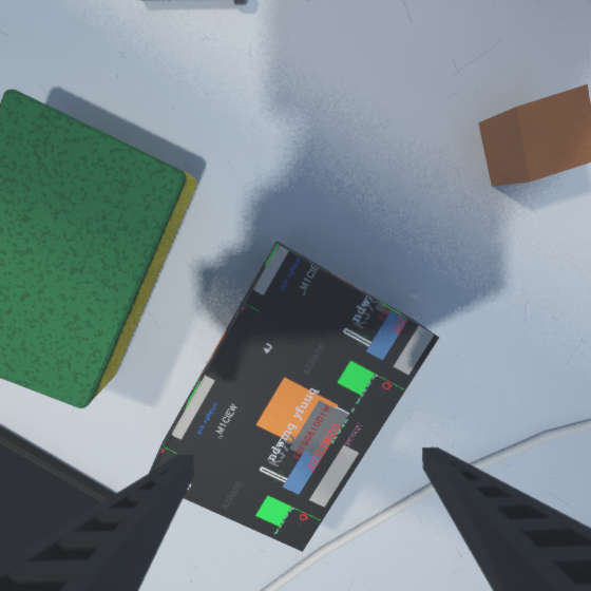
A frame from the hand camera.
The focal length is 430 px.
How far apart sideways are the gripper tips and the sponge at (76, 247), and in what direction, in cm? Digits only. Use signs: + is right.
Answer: -8.1
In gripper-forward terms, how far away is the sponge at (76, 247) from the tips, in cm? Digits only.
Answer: 3.7
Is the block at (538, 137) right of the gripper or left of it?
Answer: right
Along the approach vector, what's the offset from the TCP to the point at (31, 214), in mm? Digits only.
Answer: 33
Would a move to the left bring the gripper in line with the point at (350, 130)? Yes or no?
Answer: no
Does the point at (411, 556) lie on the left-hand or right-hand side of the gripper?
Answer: right
